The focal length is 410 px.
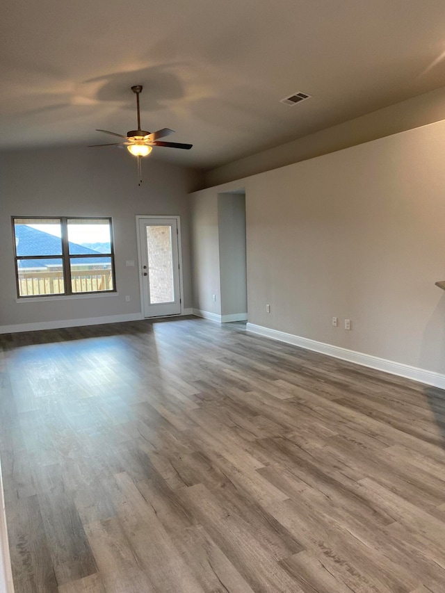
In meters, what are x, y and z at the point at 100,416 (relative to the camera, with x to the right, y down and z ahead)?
(-1.05, 1.03, 3.51)

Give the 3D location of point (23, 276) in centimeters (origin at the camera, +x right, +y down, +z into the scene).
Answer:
(-354, -36, 725)

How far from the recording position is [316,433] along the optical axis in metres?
3.05

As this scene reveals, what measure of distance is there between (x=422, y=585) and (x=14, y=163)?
25.2 feet

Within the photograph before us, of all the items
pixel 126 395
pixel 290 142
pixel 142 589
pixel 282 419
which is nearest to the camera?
pixel 142 589

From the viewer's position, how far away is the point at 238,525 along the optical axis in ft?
6.73

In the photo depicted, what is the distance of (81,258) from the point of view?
7.68 meters

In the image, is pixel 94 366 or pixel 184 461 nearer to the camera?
pixel 184 461

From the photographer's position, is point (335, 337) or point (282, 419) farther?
point (335, 337)

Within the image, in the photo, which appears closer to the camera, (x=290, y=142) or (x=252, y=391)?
(x=252, y=391)

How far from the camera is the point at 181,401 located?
3775 millimetres

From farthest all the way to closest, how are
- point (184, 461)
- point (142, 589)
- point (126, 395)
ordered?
point (126, 395) > point (184, 461) > point (142, 589)

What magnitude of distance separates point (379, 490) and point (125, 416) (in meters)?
2.07

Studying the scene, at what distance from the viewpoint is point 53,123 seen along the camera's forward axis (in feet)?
18.4

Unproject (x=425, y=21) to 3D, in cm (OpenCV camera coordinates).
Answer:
(151, -204, 304)

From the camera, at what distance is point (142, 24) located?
3162mm

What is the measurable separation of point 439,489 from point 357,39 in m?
3.35

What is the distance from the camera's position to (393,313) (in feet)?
14.2

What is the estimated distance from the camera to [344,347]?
4.97 metres

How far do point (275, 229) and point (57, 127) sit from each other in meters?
3.46

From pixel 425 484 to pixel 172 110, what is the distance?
4.85 meters

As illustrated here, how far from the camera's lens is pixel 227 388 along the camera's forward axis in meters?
4.09

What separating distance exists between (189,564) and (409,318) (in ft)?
10.7
